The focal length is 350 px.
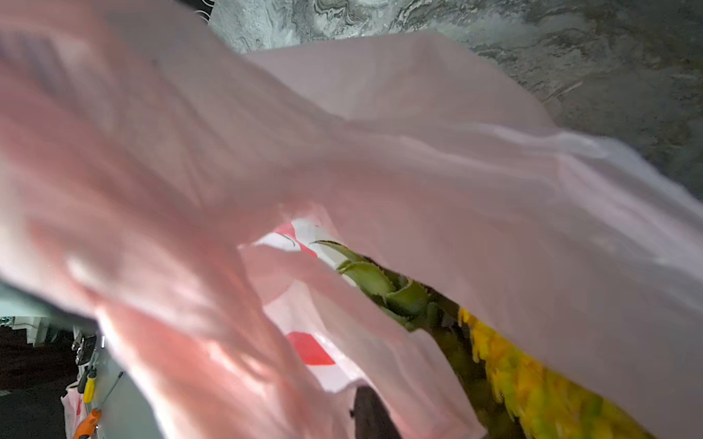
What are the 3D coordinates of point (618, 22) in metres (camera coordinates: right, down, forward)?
(0.154, -0.108, 0.222)

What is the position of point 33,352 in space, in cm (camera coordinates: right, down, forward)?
(-128.4, 50.2, 124.7)

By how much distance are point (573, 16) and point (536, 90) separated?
45mm

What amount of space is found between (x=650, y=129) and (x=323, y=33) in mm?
289

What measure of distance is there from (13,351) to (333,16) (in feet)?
5.55

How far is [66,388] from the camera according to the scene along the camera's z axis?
1.12 meters

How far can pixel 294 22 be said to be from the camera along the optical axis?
0.40m

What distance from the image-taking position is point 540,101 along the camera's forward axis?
24.3 cm

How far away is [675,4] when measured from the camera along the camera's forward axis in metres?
0.21

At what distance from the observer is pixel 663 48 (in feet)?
0.69

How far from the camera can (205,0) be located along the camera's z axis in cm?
56.9

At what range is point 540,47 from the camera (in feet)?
0.80

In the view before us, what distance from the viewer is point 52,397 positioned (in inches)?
43.17

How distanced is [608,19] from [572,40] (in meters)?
0.02
